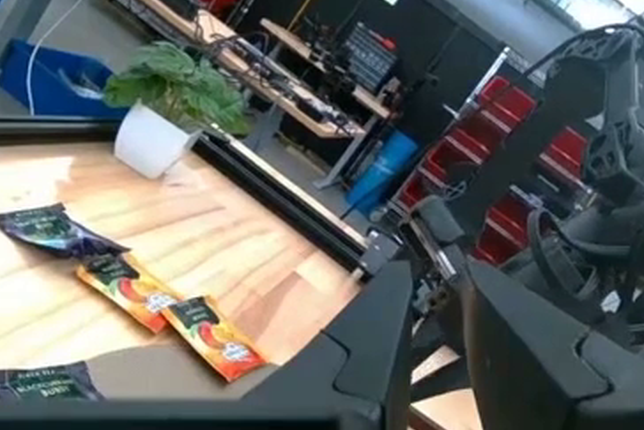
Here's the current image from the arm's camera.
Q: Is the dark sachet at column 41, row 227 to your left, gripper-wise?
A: Yes
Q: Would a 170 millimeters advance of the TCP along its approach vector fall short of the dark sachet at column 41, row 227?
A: Yes
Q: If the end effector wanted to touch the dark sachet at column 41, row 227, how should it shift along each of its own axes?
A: Left: 266 millimeters, down: 113 millimeters, forward: 288 millimeters
